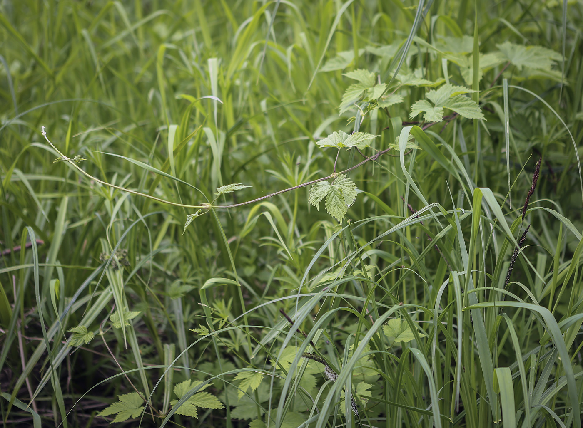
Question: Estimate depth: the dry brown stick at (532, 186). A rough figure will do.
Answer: I'd estimate 51 cm.

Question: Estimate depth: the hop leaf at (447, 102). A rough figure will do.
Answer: I'd estimate 64 cm.

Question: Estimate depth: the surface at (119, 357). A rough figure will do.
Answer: I'd estimate 76 cm.

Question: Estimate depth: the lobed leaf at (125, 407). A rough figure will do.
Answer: I'd estimate 59 cm.

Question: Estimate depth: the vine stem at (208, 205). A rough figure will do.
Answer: I'd estimate 54 cm.

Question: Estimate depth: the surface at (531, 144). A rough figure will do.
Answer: I'd estimate 77 cm.

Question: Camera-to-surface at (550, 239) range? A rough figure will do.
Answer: It's about 74 cm away.

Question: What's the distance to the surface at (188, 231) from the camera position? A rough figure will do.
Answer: Approximately 72 cm.

